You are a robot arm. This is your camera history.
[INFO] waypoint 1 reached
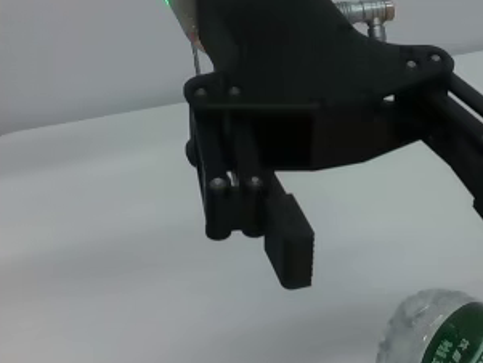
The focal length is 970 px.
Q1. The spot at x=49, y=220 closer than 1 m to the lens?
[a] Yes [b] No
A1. [a] Yes

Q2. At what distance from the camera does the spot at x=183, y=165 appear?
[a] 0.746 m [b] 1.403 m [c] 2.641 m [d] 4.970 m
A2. [a] 0.746 m

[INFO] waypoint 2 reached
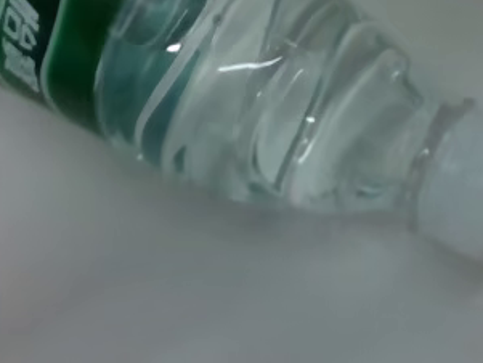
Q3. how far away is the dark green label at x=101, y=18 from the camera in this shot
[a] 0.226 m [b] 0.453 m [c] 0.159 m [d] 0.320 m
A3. [a] 0.226 m

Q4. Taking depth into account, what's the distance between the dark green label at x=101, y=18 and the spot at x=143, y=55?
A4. 0.013 m

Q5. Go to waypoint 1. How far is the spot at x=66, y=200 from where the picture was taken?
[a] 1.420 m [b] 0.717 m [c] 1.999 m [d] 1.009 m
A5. [b] 0.717 m

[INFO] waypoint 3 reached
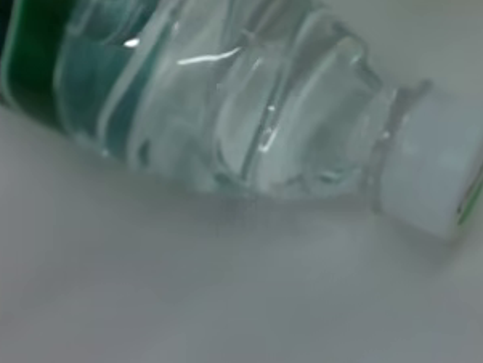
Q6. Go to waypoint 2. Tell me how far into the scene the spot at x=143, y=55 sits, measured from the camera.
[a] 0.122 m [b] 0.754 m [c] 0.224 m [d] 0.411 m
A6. [c] 0.224 m

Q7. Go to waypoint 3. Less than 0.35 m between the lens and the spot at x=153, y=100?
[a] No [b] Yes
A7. [b] Yes

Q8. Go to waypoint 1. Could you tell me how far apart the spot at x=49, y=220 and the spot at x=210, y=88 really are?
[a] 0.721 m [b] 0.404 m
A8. [b] 0.404 m

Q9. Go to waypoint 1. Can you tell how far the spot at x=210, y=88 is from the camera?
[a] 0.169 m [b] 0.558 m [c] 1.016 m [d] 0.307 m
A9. [d] 0.307 m

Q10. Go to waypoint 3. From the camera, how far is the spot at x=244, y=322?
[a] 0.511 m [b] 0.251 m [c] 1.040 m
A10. [b] 0.251 m

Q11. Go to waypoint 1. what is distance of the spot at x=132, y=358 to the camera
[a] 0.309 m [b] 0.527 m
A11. [b] 0.527 m

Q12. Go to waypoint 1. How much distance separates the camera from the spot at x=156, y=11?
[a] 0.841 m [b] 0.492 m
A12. [a] 0.841 m

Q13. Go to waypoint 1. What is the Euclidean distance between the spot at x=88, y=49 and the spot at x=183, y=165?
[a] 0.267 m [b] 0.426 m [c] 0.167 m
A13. [c] 0.167 m

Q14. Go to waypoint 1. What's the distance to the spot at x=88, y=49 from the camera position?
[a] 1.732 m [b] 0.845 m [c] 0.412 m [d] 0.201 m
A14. [b] 0.845 m

